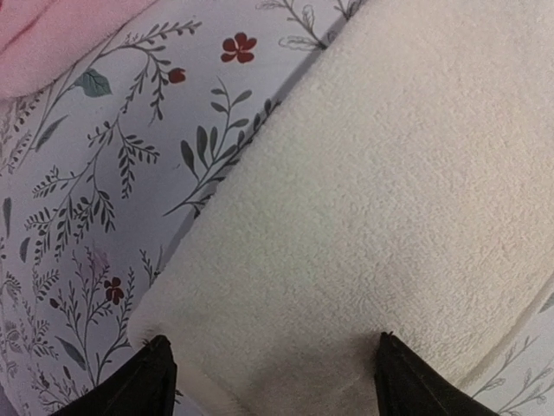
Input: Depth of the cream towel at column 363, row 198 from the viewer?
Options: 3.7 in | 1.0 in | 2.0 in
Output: 3.7 in
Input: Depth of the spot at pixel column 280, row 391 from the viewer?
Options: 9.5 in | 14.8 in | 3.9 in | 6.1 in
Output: 3.9 in
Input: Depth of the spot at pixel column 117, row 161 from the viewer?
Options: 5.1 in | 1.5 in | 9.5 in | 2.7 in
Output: 5.1 in
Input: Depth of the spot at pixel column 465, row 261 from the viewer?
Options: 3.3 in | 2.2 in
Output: 3.3 in
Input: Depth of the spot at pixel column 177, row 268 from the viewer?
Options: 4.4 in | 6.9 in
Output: 4.4 in
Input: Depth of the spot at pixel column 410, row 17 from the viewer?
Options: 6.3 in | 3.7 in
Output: 3.7 in
